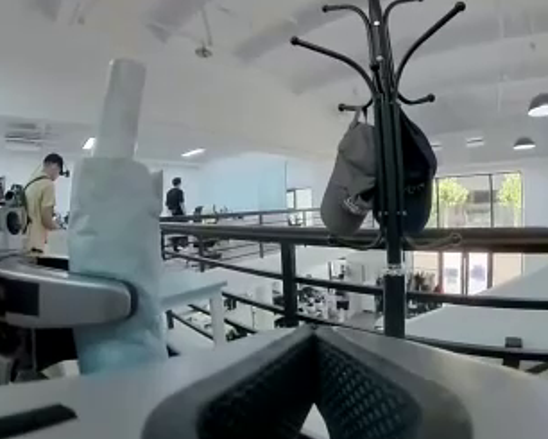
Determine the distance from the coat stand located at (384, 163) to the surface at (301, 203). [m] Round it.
5.70 m.

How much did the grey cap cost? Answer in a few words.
Can't tell from the photo.

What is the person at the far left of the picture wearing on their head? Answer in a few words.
A dark cap.

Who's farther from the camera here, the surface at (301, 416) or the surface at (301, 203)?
The surface at (301, 203).

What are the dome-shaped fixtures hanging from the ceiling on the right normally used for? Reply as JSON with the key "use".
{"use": "lighting the room"}

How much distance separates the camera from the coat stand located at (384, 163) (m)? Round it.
0.54 m.

